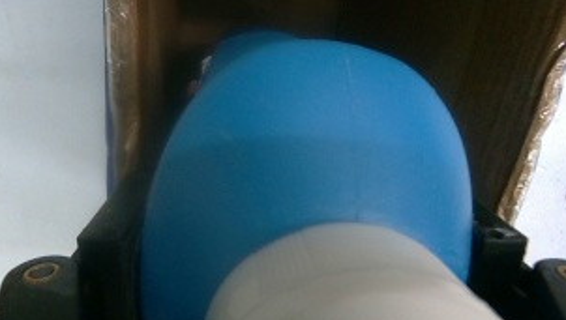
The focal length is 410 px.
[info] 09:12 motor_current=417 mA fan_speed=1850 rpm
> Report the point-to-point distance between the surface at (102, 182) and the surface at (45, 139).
The direct distance between the surface at (102, 182) and the surface at (45, 139) works out to 0.04 m.
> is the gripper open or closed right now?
open, around a big rounded object
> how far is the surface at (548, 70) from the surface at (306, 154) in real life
Going straight from the surface at (306, 154) to the surface at (548, 70) covers 0.07 m.
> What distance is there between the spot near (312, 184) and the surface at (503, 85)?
Straight-line distance, the spot near (312, 184) to the surface at (503, 85): 0.07 m.
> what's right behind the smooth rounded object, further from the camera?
a brown cardboard box
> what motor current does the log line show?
the log line shows a motor current of 417 mA.
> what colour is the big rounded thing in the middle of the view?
it's blue.
